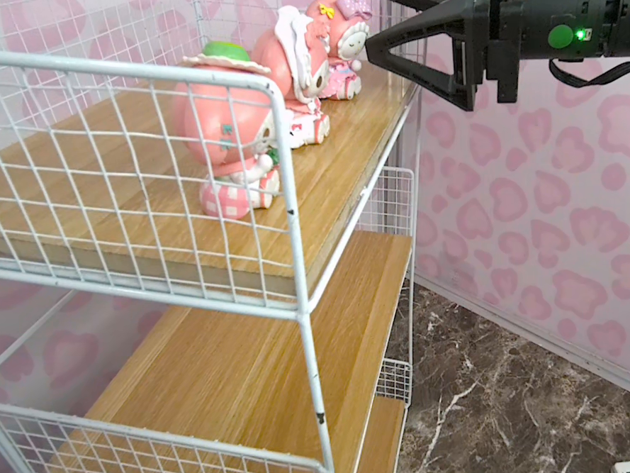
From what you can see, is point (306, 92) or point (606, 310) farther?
point (606, 310)

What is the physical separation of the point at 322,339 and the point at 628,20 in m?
0.296

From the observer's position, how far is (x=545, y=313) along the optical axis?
0.767 metres

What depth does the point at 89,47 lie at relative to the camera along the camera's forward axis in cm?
51.9

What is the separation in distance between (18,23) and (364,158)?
0.368m

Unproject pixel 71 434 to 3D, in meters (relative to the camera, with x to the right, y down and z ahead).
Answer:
(-0.156, 0.125, 0.346)

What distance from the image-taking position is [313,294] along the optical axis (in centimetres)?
18.3

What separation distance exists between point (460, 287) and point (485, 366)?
0.785 ft

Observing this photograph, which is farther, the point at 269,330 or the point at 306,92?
the point at 269,330

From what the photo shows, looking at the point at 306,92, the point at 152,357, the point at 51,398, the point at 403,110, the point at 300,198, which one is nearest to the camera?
the point at 300,198

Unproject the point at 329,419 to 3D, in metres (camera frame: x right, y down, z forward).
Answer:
(0.012, 0.119, 0.326)

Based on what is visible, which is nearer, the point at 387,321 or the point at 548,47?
the point at 548,47

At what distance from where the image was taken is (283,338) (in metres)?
0.392

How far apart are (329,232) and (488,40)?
16.1 centimetres

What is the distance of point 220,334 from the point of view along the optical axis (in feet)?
1.329

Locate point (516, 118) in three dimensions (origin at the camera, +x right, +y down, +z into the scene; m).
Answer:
(0.305, -0.166, 0.689)

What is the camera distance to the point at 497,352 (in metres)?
0.682

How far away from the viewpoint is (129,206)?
9.07 inches

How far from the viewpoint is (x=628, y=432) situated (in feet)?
1.786

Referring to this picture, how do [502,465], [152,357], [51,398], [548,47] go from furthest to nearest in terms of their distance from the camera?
[51,398]
[502,465]
[152,357]
[548,47]

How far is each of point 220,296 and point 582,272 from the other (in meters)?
0.681

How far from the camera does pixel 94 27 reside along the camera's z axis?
0.518 meters

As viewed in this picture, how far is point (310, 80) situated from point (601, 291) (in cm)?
62.8
